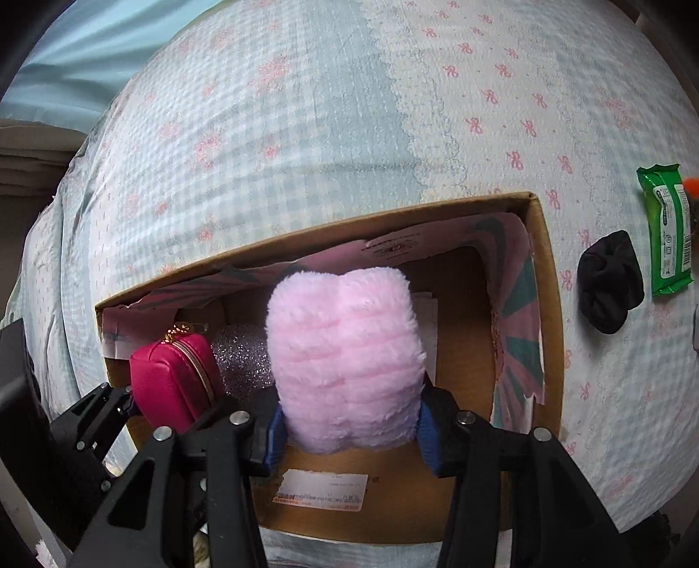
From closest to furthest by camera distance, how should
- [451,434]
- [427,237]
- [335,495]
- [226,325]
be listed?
[451,434], [427,237], [335,495], [226,325]

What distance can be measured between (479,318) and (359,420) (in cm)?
12.1

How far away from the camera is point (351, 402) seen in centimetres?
8.1

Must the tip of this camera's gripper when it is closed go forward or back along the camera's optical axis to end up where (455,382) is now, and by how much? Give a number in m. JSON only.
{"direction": "forward", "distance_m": 0.043}

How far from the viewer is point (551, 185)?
140 millimetres

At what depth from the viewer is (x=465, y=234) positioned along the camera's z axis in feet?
0.388

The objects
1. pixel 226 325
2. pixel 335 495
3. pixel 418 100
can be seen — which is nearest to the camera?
pixel 335 495

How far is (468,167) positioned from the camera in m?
0.158

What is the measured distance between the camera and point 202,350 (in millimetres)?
141

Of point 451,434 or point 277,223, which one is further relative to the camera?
point 277,223

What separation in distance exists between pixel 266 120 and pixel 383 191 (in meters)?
0.134

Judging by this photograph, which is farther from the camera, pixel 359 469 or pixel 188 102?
pixel 188 102

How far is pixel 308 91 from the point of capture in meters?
0.184

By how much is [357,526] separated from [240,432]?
4.25 inches

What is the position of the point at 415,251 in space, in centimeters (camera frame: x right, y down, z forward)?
(3.5, -2.4, 14.0)

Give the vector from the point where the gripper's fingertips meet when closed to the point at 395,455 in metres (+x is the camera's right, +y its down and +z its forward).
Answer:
(0.030, 0.075, 0.034)

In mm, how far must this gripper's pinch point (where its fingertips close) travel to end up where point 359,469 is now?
89

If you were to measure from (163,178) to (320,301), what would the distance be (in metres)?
0.306

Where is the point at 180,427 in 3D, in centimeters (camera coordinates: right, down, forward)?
(-10.3, 7.9, 12.5)

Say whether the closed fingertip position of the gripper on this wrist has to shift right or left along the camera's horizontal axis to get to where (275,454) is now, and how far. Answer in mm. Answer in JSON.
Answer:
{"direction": "left", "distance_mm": 24}

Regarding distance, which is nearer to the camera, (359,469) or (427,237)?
(427,237)

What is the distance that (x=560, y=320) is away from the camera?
0.073 m

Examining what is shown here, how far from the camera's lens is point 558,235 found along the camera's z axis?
0.469ft

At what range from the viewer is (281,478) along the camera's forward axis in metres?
0.161

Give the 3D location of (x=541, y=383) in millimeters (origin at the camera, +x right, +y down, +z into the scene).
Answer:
(76, 35, 83)

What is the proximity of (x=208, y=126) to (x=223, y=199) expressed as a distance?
0.104m

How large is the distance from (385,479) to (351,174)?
21.3 cm
